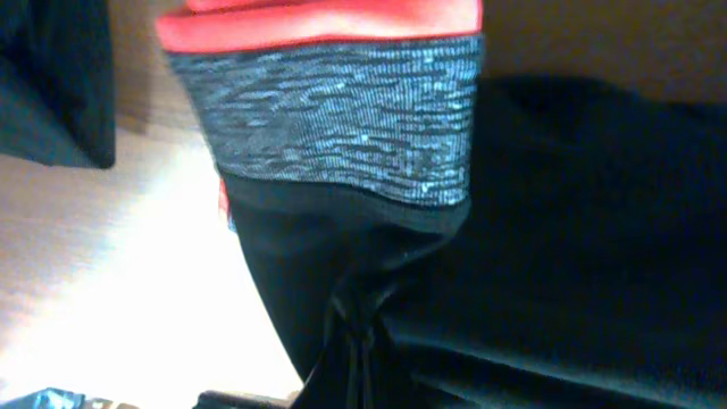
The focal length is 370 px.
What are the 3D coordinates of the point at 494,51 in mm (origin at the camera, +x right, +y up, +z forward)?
(69, 82, 195)

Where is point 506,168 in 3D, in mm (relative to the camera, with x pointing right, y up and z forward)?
(82, 21, 216)

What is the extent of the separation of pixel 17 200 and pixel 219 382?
0.259 m

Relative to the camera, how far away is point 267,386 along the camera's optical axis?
395 millimetres

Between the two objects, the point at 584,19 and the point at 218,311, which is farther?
the point at 218,311

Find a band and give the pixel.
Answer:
(329, 114)

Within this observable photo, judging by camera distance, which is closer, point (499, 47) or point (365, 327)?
point (365, 327)

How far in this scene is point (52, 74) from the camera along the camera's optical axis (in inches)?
8.23

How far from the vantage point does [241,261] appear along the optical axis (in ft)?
1.002

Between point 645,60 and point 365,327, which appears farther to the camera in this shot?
point 645,60

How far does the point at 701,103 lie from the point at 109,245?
0.431 metres

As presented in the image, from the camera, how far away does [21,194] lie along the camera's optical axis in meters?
0.305

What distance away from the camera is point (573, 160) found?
210 millimetres

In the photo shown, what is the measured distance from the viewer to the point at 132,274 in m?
0.335

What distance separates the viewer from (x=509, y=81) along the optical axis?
201 millimetres

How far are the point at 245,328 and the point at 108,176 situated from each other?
177mm

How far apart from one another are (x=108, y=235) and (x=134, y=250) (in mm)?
24

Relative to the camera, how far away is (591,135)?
0.673 ft
